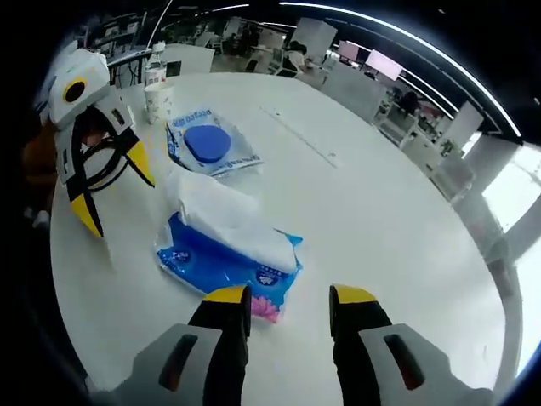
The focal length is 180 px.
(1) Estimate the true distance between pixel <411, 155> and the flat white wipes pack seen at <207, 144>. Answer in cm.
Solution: 329.9 cm
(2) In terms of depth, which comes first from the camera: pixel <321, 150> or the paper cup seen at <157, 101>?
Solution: the paper cup seen at <157, 101>
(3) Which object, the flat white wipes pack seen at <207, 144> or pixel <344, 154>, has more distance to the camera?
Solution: pixel <344, 154>
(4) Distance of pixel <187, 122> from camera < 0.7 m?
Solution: yes
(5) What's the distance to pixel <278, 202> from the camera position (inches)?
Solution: 10.6 in
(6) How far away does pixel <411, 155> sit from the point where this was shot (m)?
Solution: 2.320 m
